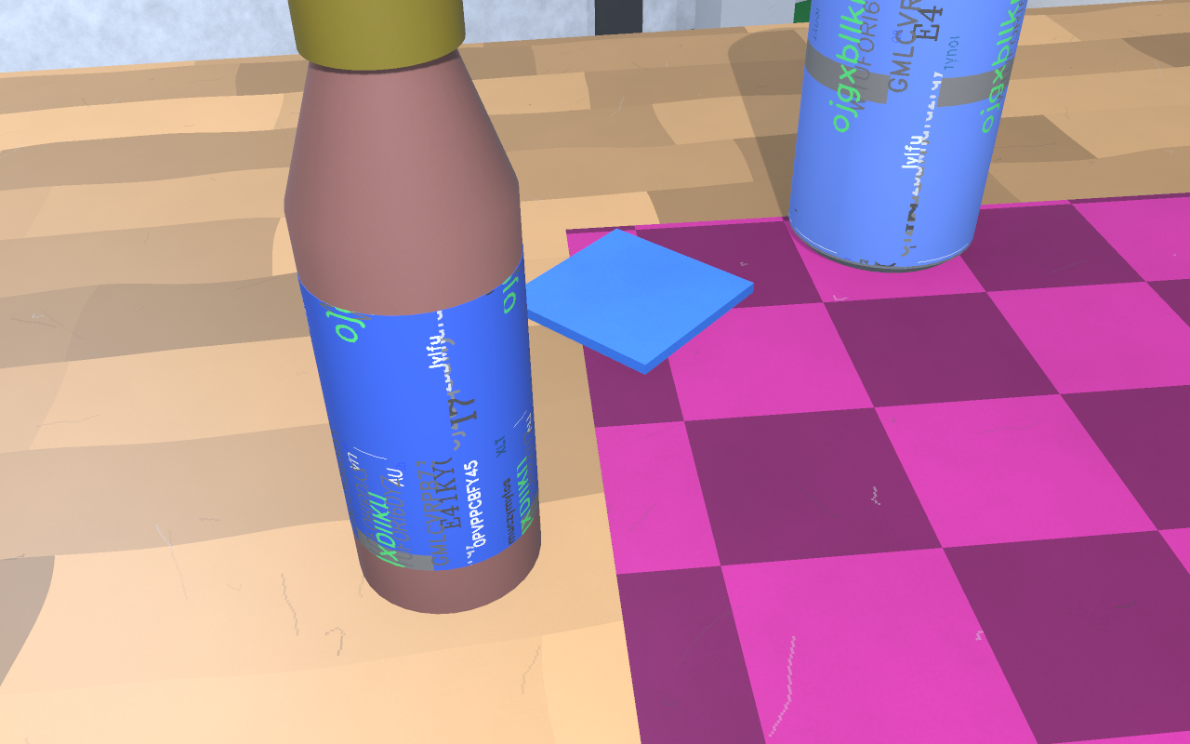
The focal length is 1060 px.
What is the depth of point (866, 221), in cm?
35.3
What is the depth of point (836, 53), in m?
0.331
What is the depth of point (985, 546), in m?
0.264
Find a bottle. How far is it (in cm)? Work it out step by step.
Position in the image: (415, 301)
Endpoints: (305, 311), (525, 295)
Apparent span = √((525 − 305)² + (311 − 295)²) = 221 px
Physical span ≈ 4.4 cm
Depth = focal length × physical span / apparent span = 1060 × 4.4 / 221 = 21.1 cm
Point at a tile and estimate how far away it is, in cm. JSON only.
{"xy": [632, 298], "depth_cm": 34.9}
